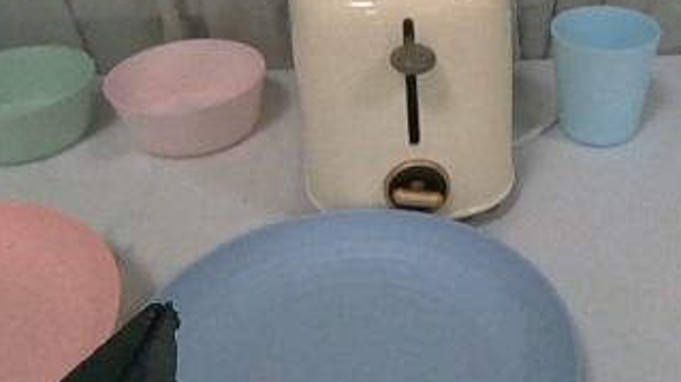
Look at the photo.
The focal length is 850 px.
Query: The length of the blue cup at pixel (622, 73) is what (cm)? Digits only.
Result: 10.5
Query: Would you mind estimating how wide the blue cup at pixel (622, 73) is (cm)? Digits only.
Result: 6.4
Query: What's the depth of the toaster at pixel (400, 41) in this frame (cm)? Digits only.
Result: 46.4
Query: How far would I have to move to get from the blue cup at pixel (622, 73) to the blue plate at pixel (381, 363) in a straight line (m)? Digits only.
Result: 0.262
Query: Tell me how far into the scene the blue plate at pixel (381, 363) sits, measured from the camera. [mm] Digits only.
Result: 436
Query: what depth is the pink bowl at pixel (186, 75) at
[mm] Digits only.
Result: 675
